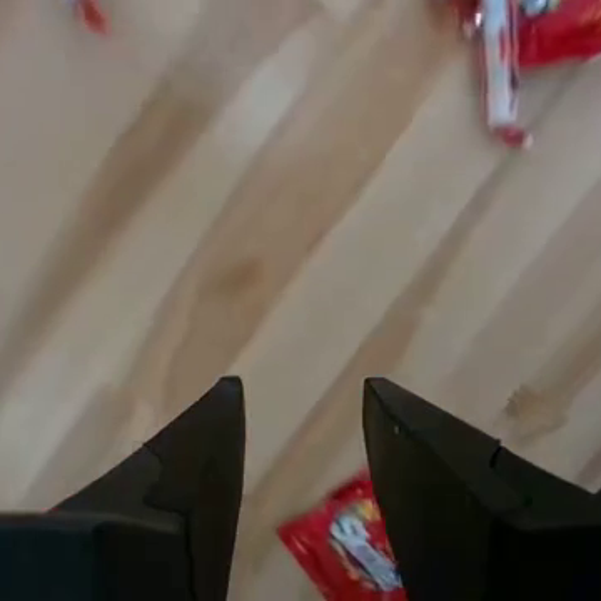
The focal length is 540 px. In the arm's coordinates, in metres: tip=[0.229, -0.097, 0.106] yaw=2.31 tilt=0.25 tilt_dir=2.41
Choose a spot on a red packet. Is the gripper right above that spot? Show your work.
Red packet: at (344, 551)
Where the gripper would land: (212, 265)
Error right in the image ≈ 0.062 m
Error up in the image ≈ -0.151 m
Image right, in the arm's axes = (cos(yaw), sin(yaw)) = (cos(2.31), sin(2.31)) = (-0.674, 0.739)
Image up, in the arm's axes = (-sin(yaw), cos(yaw)) = (-0.739, -0.674)
Move = error right × image right + error up × image up = 0.062 × (-0.674, 0.739) + (-0.151) × (-0.739, -0.674) = (0.070, 0.148) m
New position = tip + move = (0.229, -0.097) + (0.070, 0.148) = (0.299, 0.051) m
Distance to move = √(0.070² + 0.148²) = 0.164 m
Lined up (within 0.02 m)? 0.164 ≥ 0.02, so no
